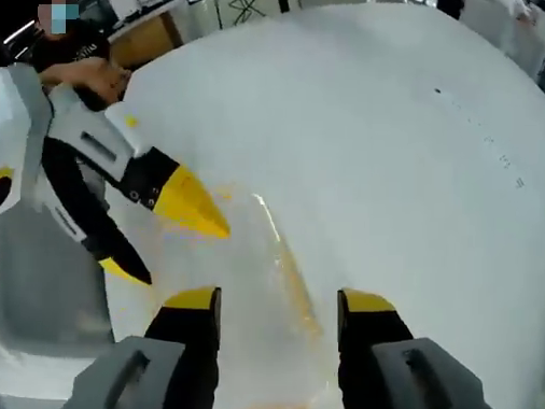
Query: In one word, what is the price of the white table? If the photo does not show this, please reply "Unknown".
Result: Unknown
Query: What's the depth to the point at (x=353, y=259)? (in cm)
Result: about 20.4cm
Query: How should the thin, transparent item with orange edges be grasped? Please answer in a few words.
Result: Gently, by one edge.
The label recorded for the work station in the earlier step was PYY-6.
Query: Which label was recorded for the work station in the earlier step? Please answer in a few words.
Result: The label PYY-6.
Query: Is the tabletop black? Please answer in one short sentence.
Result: No, the tabletop is white.
